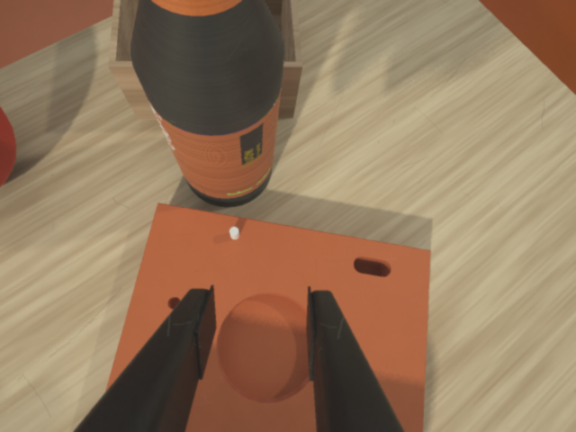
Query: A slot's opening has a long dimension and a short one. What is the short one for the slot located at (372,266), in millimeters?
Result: 8 millimetres
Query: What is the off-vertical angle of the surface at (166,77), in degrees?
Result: 24°
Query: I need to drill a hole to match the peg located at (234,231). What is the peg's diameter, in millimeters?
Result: 4 millimetres
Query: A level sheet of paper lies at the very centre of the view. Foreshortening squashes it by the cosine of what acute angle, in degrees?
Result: 17°
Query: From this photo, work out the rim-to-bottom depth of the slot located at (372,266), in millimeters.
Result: 15 millimetres
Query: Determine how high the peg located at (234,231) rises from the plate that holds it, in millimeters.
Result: 9 millimetres
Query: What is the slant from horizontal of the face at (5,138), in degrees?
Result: 87°
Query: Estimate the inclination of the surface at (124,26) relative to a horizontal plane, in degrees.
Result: 90°
